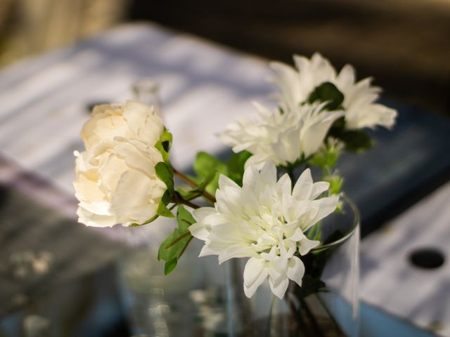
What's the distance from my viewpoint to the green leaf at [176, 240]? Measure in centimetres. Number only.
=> 76.8
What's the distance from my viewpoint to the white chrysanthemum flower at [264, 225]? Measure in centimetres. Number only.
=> 73.3
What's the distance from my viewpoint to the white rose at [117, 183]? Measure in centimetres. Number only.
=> 71.1
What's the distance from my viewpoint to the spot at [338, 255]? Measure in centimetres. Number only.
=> 80.5
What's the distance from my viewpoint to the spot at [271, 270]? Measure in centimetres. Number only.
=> 71.4
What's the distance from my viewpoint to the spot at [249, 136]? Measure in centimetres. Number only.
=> 80.7
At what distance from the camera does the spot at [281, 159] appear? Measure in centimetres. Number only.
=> 80.0
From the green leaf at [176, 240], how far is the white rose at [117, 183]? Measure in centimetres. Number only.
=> 8.0
